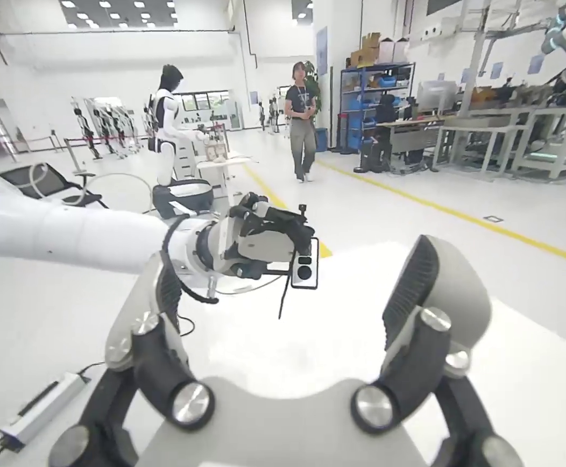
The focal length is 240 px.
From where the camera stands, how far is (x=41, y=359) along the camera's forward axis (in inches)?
49.30

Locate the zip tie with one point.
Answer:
[284,295]

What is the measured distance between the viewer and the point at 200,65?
18.936ft

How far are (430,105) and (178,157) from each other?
12.566 feet

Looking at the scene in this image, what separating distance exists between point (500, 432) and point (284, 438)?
436 millimetres

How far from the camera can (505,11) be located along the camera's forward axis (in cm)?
321.4

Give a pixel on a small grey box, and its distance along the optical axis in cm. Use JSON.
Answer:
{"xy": [38, 416], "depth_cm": 94.7}

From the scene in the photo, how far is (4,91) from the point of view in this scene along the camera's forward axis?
486.0 centimetres

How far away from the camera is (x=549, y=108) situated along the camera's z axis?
2.682 metres

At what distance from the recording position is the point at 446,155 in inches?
151.45

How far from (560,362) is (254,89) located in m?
7.089

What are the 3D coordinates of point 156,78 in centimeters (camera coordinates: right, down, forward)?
(-293.3, -359.6, 560.3)

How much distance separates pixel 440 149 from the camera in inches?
149.93

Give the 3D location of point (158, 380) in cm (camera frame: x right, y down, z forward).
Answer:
(-3.3, 4.0, 6.4)

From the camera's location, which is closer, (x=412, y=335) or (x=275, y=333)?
(x=412, y=335)

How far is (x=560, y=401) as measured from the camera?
33.0 centimetres

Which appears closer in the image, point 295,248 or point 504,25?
point 295,248

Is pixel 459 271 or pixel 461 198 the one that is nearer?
pixel 459 271

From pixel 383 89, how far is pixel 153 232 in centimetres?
557.4
